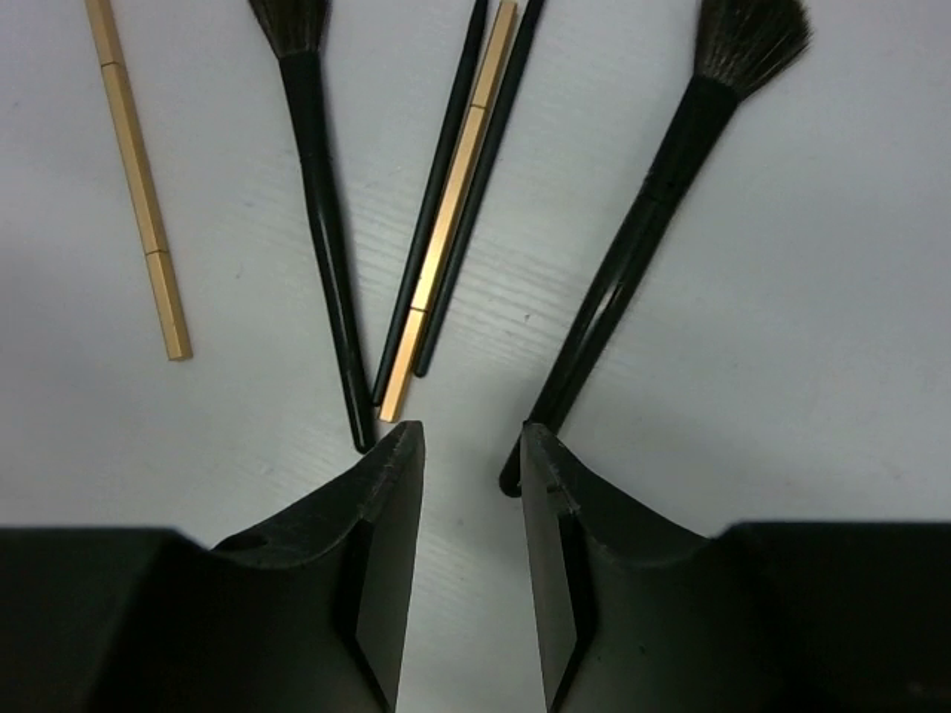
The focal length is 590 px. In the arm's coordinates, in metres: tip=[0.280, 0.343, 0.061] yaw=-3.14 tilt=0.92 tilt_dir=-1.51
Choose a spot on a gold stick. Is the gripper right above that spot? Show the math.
Gold stick: pixel (156, 266)
Spot straight below the gripper: (485, 424)
Error right in the picture ~ -0.117 m
Error up in the picture ~ 0.056 m
Picture right, in the arm's axes = (cos(yaw), sin(yaw)) = (cos(-3.14), sin(-3.14)) = (-1.000, -0.002)
Picture up, in the arm's axes = (-sin(yaw), cos(yaw)) = (0.002, -1.000)
Move = error right * picture right + error up * picture up = -0.117 * (-1.000, -0.002) + 0.056 * (0.002, -1.000) = (0.117, -0.056) m
New position = tip + move = (0.280, 0.343) + (0.117, -0.056) = (0.397, 0.287) m
Distance to move = sqrt(0.117**2 + (-0.056)**2) = 0.130 m
Lined up (within 0.02 m)? 0.130 >= 0.02, so no
